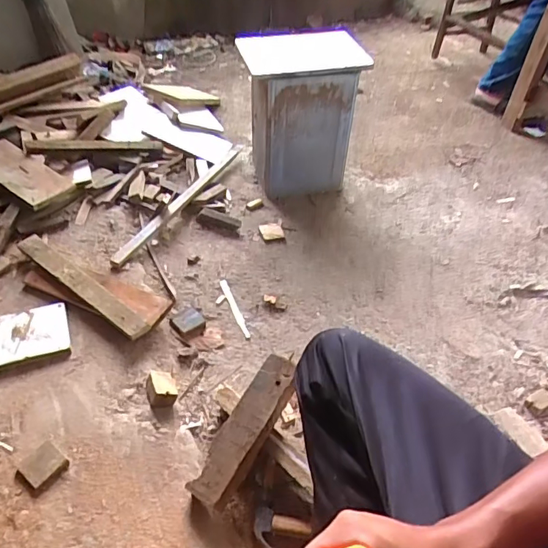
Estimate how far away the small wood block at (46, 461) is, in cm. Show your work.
Opposite edges: (25, 480), (60, 451)
Physical span ≈ 6.9 cm
Apparent span = √((60 - 25)² + (480 - 451)²) = 45 px
Focal length ≈ 490 px
Depth = focal length × physical span / apparent span = 490 × 6.9 / 45 = 75.1 cm
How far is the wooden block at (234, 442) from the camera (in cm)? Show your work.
Opposite edges: (290, 358), (202, 504)
Physical span ≈ 26.6 cm
Apparent span = √((290 - 202)² + (504 - 358)²) = 170 px
Depth = focal length × physical span / apparent span = 490 × 26.6 / 170 = 76.7 cm
